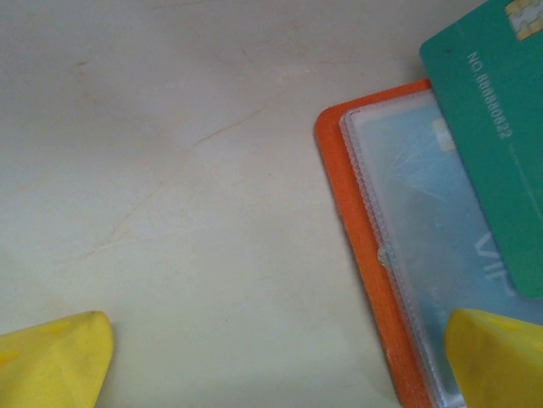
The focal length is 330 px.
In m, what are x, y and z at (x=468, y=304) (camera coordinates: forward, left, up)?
(0.100, -0.060, -0.031)

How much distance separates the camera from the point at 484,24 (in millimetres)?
94

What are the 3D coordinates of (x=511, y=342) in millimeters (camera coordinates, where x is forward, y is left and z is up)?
(70, -51, -29)

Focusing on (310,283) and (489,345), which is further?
(310,283)

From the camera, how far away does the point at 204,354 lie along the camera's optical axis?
0.099 meters

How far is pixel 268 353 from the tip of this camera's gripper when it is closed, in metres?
0.013

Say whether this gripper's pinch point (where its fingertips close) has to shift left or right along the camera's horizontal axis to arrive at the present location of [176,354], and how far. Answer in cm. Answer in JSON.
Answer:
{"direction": "left", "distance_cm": 3.0}

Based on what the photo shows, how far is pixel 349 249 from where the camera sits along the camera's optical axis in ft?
0.352

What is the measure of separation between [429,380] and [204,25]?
5.26 inches

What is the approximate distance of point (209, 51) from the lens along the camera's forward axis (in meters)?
0.111

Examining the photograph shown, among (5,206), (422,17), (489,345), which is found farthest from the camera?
(422,17)

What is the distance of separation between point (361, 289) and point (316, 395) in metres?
0.035

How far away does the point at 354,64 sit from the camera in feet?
0.378

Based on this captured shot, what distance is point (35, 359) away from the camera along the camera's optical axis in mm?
67

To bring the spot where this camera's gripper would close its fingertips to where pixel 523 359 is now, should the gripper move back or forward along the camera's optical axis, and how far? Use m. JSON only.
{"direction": "back", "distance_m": 0.028}

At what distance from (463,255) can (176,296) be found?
0.291 ft

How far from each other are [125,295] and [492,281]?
0.112 metres

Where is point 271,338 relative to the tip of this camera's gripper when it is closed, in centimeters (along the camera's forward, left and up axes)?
(0.8, 0.2, -0.6)

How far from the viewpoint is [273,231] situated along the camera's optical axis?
106 mm

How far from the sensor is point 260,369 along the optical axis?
0.100 metres

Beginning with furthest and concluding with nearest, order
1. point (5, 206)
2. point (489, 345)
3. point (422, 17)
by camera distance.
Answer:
point (422, 17) → point (5, 206) → point (489, 345)

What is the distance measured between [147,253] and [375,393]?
0.271 feet

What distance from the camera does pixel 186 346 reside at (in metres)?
0.099

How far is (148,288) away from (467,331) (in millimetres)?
88

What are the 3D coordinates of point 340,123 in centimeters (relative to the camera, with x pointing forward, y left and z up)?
(10.8, -2.2, 2.6)
